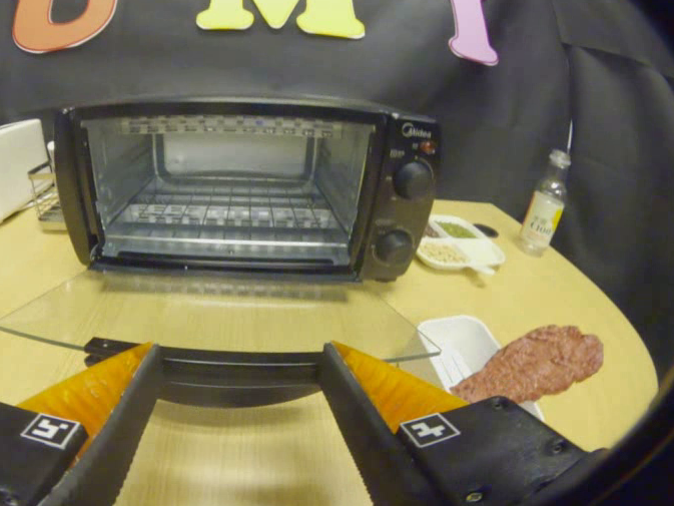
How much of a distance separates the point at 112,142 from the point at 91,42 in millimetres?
443

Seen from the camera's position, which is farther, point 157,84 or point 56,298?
point 157,84

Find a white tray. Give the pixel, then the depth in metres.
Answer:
(461,345), 0.253 metres

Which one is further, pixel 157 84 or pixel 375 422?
pixel 157 84

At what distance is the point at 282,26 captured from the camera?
0.487 m

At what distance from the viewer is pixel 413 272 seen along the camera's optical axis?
15.64 inches

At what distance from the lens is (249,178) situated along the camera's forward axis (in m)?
0.466

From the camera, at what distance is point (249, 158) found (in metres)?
0.451

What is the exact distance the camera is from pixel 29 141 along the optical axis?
1.067ft

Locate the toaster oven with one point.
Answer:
[245,184]

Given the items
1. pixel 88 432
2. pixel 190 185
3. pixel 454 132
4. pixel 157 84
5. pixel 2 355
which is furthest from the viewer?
pixel 454 132

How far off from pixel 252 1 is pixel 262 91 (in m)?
0.242

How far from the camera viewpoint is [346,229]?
0.328 meters

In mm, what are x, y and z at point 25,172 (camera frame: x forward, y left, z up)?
(330, 506, 147)

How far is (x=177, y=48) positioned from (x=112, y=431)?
67.8 centimetres

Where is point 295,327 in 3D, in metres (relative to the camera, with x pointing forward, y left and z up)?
(0.279, 0.034, -0.076)

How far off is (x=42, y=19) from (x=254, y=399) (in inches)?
33.48

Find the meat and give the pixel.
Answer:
(531,362)

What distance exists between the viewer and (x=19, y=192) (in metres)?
0.320

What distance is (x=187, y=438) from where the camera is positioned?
157 mm
